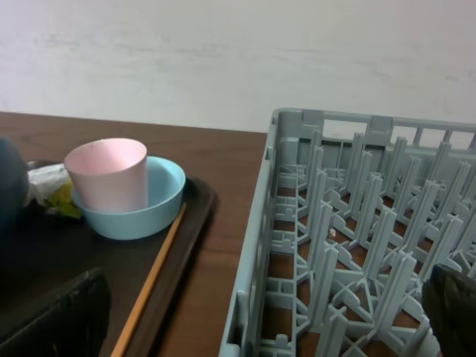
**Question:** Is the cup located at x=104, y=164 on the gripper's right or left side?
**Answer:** left

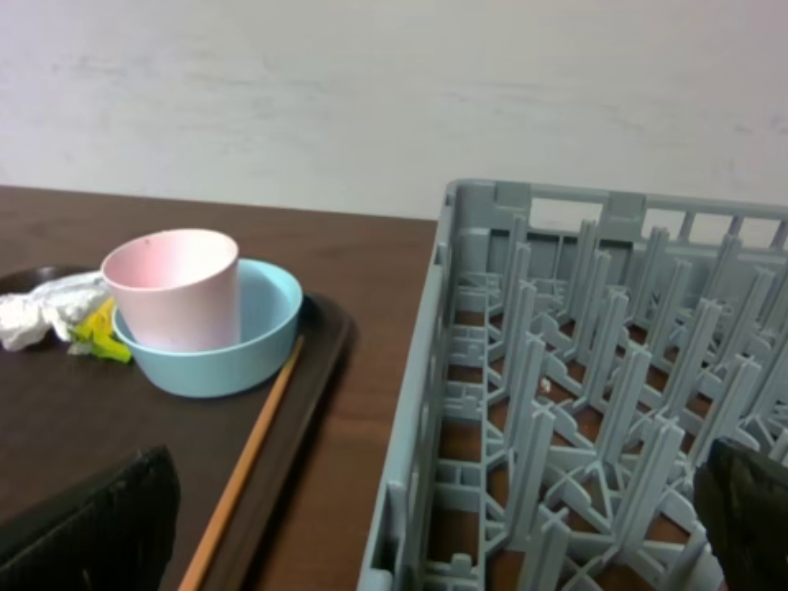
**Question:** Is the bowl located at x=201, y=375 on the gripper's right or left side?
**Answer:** left

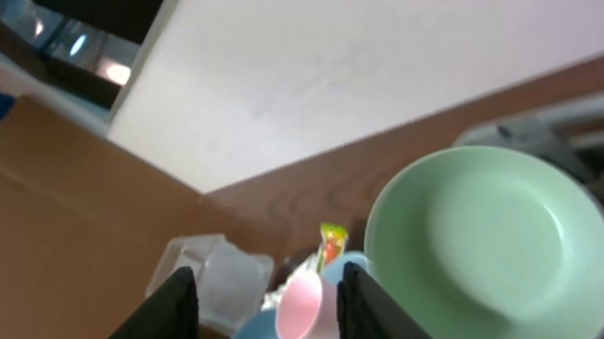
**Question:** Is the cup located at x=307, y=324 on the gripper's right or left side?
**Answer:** right

